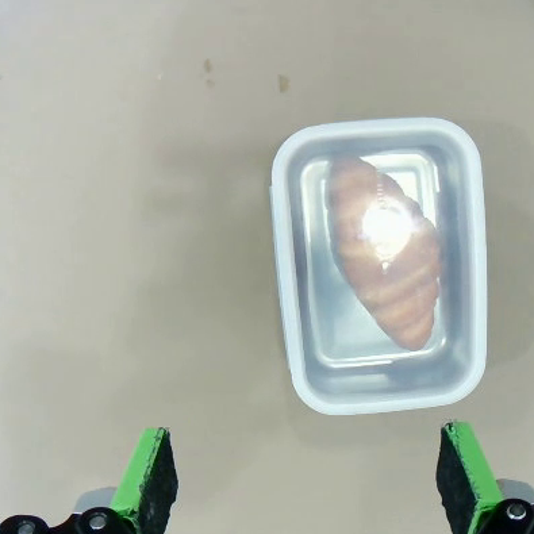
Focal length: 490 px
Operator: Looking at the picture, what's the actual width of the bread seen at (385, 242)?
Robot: 0.070 metres.
